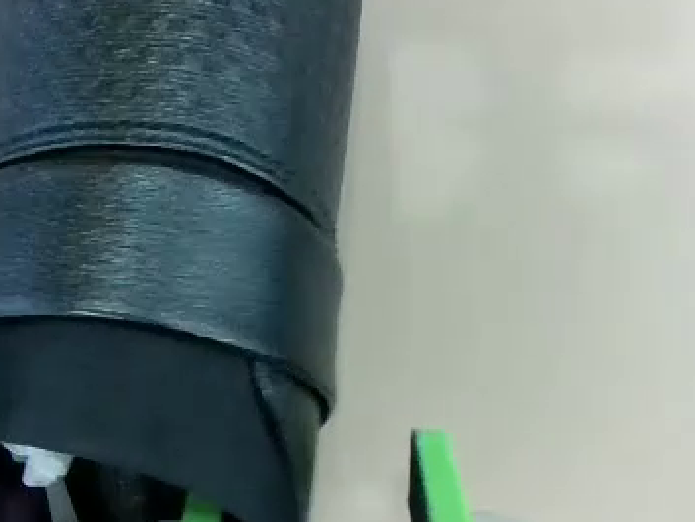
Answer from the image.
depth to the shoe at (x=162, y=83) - 9.4 cm.
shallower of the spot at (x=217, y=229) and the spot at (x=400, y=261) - The spot at (x=217, y=229).
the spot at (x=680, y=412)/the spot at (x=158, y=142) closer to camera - The spot at (x=158, y=142).
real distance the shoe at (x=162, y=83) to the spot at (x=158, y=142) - 0.9 cm.
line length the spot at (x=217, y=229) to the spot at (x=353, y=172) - 8.5 cm.
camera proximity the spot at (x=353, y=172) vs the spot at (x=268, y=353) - The spot at (x=268, y=353).
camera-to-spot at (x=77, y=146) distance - 8.9 cm.
